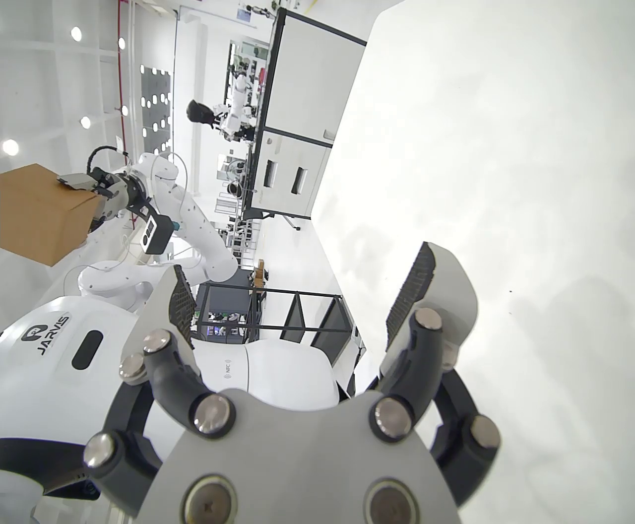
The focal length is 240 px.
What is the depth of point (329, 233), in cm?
68.5
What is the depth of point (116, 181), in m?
0.372
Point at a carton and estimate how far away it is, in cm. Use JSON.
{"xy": [44, 219], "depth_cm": 24.9}
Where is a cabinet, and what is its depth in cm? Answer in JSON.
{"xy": [292, 163], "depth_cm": 99.6}
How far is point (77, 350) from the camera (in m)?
0.340
